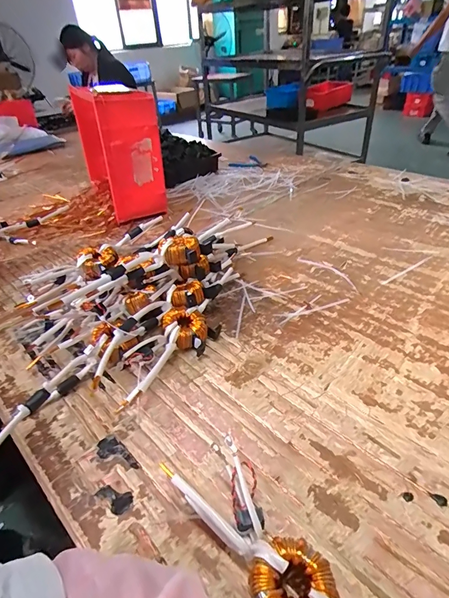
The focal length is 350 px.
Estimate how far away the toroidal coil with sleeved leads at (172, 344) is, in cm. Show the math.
Endpoints: (204, 316), (116, 411)
Actual size ≈ 19.1 cm
Size in the image = √((204 - 116)² + (411 - 316)²) = 129 px
Depth = focal length · actual size / size in the image = 350 · 19.1 / 129 = 51.8 cm
